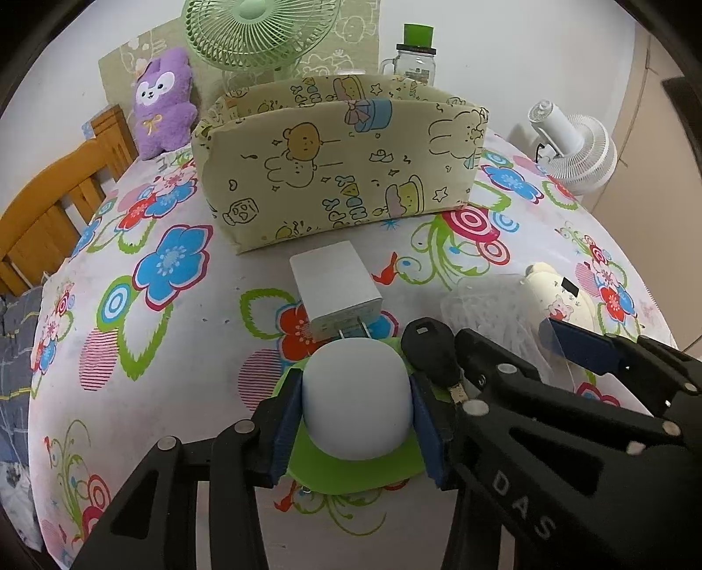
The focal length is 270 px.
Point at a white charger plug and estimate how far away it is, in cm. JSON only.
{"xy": [335, 291], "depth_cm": 14.0}
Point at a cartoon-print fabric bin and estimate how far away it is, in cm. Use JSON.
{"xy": [338, 162], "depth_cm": 14.5}
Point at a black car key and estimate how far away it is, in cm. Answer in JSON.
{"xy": [432, 350], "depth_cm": 13.0}
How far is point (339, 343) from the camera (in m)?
0.116
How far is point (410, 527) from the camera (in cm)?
9.5
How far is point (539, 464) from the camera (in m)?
0.037
